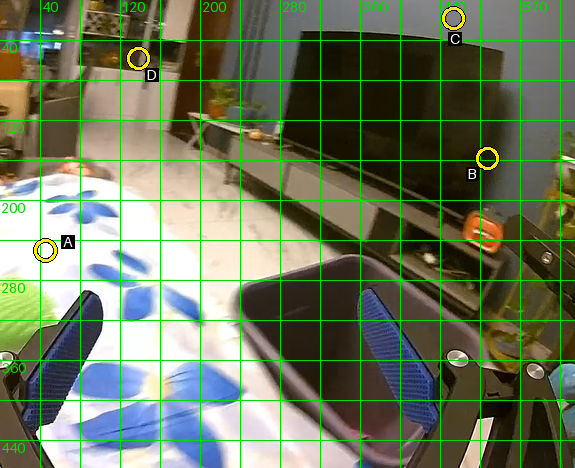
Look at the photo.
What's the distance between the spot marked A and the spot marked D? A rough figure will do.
4.9 m.
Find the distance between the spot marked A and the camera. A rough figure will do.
0.2 m.
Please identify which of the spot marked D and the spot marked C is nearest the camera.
The spot marked C.
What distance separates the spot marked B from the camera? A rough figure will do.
1.2 m.
